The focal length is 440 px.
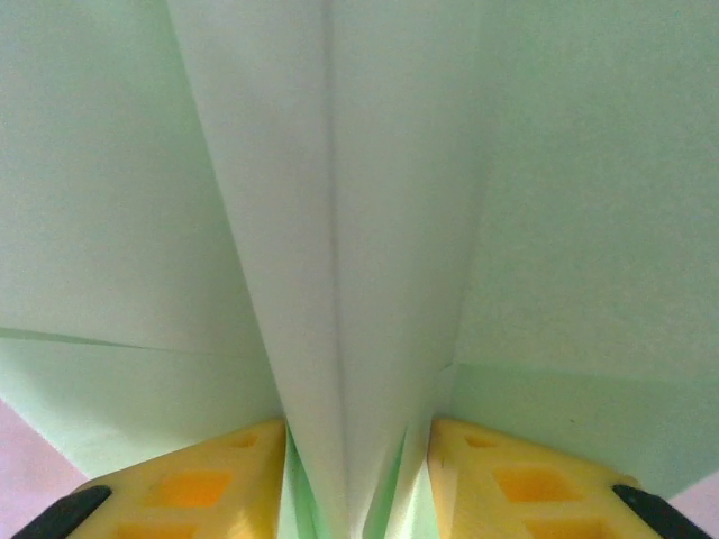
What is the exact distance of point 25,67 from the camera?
0.247 feet

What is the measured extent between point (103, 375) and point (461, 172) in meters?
0.081

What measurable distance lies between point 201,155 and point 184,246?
1.7cm

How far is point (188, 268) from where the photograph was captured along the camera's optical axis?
0.279 feet

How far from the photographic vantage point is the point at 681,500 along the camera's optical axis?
0.096 m

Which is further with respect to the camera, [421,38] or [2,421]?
[2,421]

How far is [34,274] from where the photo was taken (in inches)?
3.35

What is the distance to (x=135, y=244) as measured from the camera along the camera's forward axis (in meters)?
0.084

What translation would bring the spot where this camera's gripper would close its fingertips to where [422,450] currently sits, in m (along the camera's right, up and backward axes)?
(0.013, -0.003, -0.003)

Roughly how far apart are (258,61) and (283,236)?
0.096ft

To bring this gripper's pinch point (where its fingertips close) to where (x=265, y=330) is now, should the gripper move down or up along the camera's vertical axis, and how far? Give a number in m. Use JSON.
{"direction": "up", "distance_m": 0.024}

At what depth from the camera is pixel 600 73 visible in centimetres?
7.2

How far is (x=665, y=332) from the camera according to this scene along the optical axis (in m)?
0.084

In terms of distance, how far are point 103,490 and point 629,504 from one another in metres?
0.074

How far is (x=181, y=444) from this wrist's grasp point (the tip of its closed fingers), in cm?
3.9

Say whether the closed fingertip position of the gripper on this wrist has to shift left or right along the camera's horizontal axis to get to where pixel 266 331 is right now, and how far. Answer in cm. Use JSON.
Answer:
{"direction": "left", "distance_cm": 1.9}

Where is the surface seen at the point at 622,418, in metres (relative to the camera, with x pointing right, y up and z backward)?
(0.054, -0.029, -0.089)

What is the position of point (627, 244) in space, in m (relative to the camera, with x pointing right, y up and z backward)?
(0.049, 0.005, -0.080)

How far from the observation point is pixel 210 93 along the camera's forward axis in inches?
2.94

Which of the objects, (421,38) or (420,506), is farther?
(420,506)

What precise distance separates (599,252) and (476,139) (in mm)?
31

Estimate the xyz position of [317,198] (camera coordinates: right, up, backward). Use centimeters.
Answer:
(-0.7, 1.3, -7.7)

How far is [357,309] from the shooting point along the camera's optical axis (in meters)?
0.082

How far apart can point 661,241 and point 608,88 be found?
2.9 centimetres
